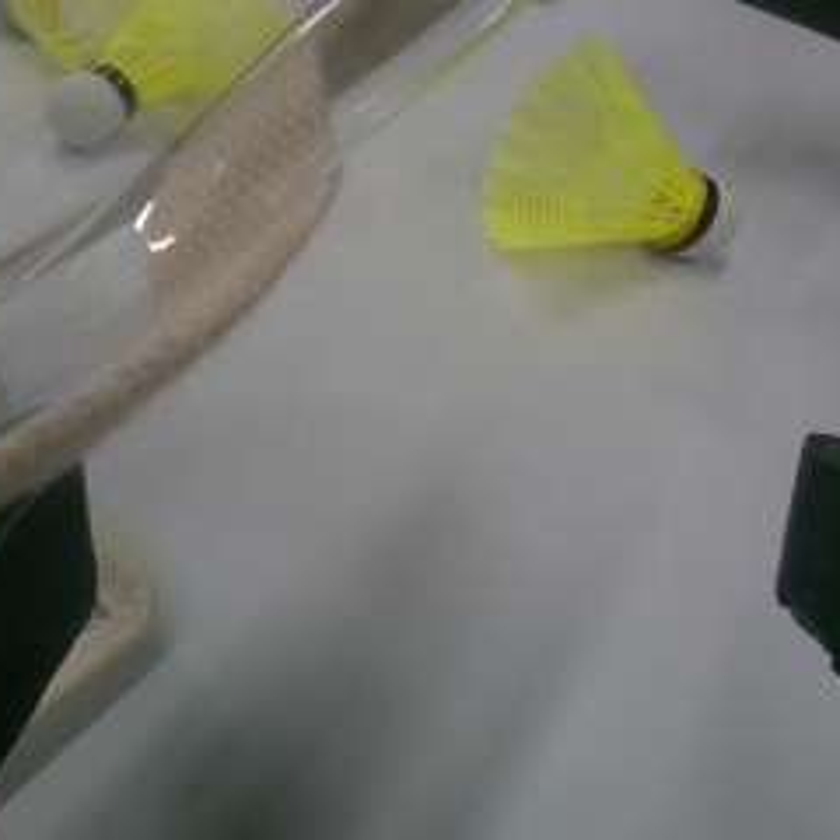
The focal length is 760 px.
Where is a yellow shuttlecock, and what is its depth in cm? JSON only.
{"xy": [589, 183], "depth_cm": 24.1}
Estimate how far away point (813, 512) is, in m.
0.08
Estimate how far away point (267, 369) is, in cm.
19.4
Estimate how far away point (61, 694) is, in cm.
12.6
